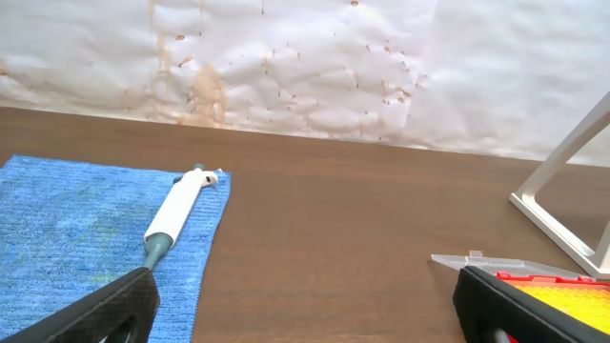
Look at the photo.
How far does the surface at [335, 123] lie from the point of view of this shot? 24.6 inches
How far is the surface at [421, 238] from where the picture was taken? 15.7 inches
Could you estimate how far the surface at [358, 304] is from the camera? 11.7 inches
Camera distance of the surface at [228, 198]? 16.4 inches
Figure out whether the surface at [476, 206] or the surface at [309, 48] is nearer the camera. the surface at [476, 206]
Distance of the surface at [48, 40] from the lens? 20.7 inches
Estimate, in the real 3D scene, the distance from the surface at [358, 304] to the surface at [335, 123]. 15.7 inches
